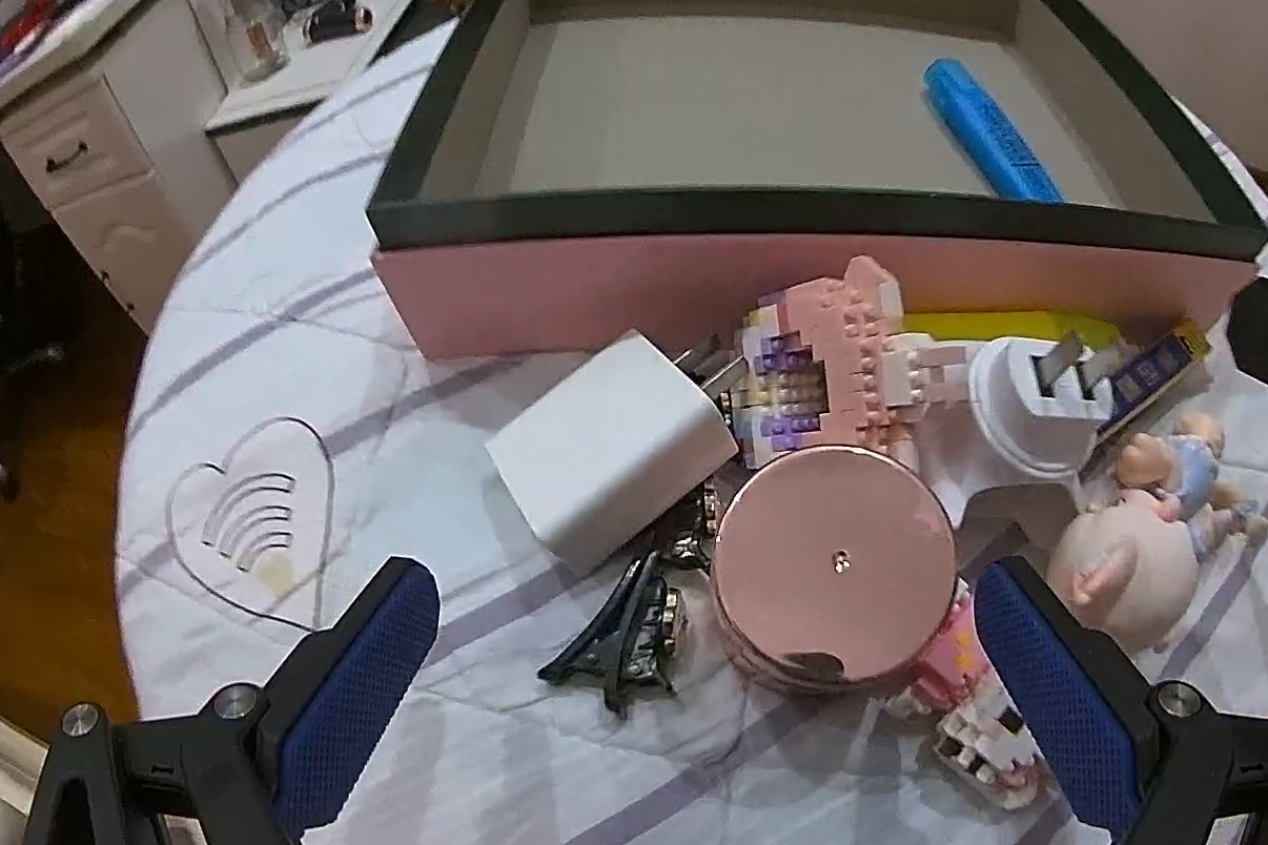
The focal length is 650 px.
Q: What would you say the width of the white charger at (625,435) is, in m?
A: It measures about 0.049 meters.
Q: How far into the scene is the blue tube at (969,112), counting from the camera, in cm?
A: Close to 24.1 centimeters.
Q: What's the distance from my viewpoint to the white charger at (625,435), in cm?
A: About 14.5 centimeters.
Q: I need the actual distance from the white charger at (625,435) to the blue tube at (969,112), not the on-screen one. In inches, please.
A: The distance is about 8.1 inches.
